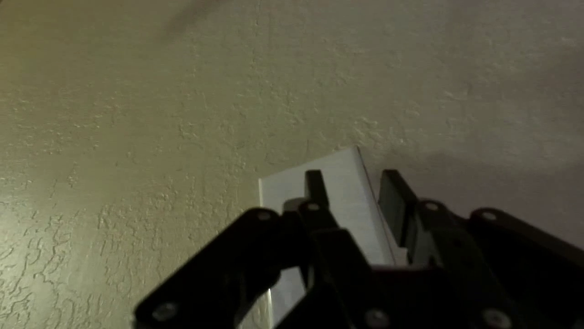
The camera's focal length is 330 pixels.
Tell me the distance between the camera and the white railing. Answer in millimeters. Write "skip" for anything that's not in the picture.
skip

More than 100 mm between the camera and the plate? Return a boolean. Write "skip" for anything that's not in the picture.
True

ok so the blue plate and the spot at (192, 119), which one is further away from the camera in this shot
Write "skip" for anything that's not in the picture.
skip

